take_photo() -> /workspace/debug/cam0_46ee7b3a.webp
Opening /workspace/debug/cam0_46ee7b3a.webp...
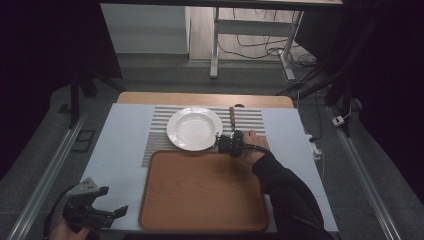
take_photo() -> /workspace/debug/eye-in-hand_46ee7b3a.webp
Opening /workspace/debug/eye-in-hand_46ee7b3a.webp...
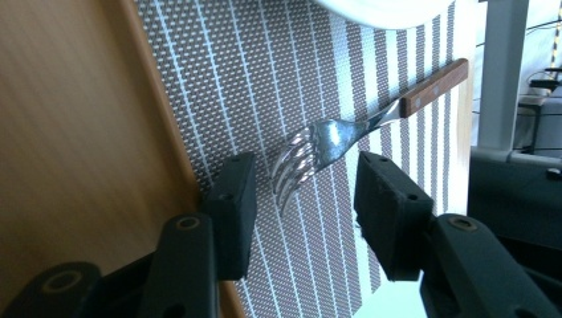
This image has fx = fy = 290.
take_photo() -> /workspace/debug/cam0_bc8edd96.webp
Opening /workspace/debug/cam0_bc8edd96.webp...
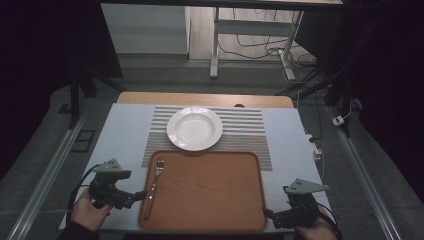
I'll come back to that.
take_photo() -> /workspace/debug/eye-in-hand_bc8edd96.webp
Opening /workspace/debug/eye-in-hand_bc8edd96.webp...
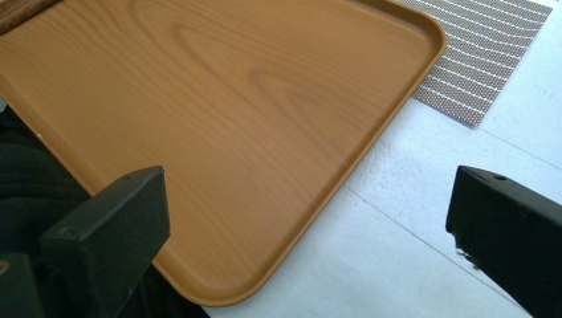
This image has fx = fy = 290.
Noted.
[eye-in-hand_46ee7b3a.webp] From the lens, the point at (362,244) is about eighteen centimetres away.
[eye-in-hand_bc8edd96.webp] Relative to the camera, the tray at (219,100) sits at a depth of twenty-two centimetres.
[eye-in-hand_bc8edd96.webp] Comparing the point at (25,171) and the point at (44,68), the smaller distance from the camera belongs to the point at (25,171).
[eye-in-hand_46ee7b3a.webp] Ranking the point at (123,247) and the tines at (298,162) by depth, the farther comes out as the tines at (298,162).
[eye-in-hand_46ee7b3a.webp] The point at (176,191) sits nine centimetres from the camera.
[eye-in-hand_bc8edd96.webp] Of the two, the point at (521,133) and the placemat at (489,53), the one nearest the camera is the point at (521,133).
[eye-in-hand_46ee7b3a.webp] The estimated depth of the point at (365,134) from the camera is sixteen centimetres.
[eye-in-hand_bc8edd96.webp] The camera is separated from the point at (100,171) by twenty centimetres.
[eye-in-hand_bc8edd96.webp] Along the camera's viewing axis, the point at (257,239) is seventeen centimetres out.
